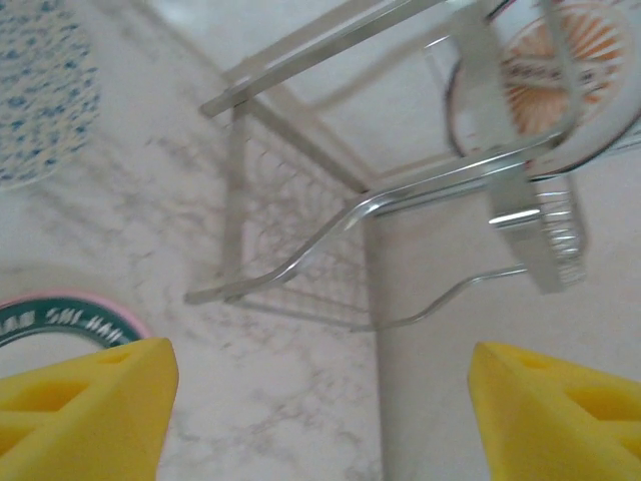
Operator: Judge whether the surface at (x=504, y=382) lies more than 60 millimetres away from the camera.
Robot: Yes
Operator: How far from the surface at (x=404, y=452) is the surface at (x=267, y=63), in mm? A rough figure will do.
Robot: 749 millimetres
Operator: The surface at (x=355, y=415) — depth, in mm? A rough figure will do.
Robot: 691 millimetres
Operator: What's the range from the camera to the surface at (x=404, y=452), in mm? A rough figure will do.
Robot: 772 millimetres
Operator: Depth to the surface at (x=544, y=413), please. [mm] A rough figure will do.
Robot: 65 millimetres
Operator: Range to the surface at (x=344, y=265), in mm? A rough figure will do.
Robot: 766 millimetres
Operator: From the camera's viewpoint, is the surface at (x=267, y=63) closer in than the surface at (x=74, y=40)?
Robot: No
